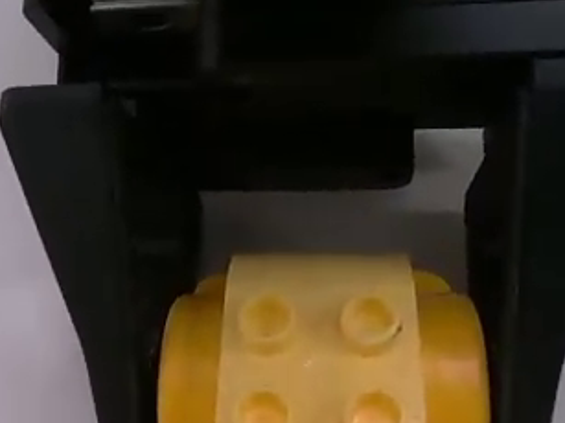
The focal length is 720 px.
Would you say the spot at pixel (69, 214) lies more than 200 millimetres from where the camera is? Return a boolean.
False
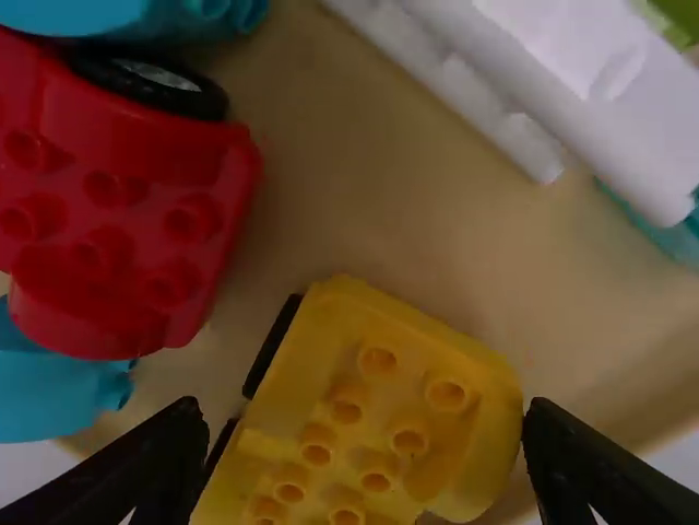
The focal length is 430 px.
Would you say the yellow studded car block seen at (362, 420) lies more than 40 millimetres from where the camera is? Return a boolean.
True
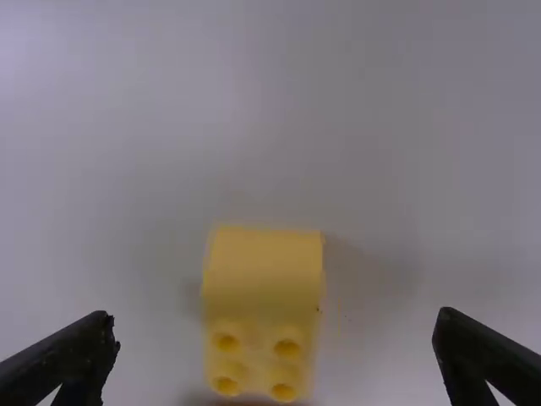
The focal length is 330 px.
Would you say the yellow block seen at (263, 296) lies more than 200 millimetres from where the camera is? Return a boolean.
False
